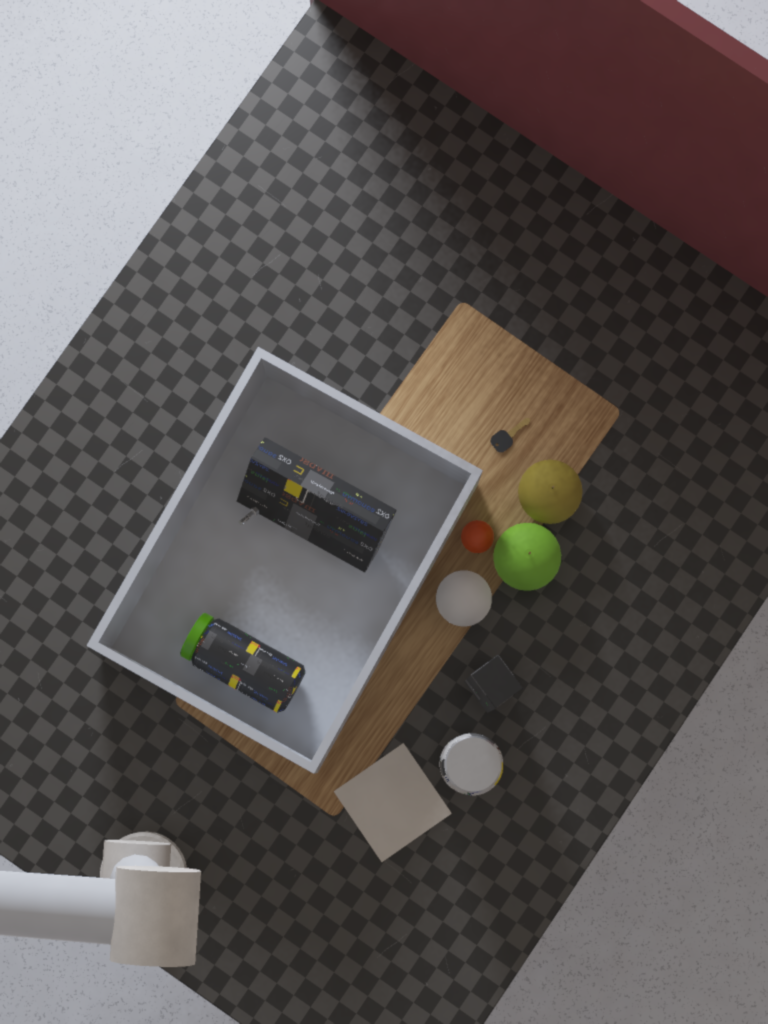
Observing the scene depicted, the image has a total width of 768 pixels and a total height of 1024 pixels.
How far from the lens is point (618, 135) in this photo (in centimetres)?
235.3

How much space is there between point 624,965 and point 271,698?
1085 mm

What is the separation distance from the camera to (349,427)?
8.264ft

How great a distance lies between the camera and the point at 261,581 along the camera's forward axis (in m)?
2.496

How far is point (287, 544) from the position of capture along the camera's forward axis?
2.502 m

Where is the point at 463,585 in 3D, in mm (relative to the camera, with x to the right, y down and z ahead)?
(94, 87, 2434)

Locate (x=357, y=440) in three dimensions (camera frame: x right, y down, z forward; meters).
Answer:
(-0.032, -0.087, 2.517)

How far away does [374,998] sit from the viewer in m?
2.441

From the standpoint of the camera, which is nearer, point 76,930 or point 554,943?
point 76,930

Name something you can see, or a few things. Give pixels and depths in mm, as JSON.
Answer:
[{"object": "jar", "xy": [471, 764], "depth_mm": 2353}]

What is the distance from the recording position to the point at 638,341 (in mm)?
2536

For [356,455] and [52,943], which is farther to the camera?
[52,943]

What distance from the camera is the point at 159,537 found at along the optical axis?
2.394 meters

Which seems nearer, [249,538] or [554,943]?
[249,538]

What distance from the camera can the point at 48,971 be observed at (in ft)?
10.639

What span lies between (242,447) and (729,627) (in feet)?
2.068

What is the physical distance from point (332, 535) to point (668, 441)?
0.430 metres

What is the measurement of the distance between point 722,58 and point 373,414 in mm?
630
